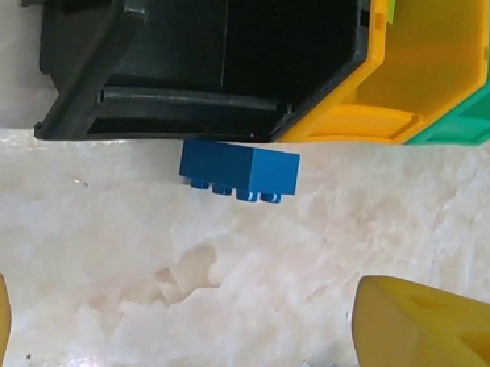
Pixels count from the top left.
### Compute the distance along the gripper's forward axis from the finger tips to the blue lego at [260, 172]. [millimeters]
121

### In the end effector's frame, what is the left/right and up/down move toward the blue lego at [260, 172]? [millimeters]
34 to the right and 51 down

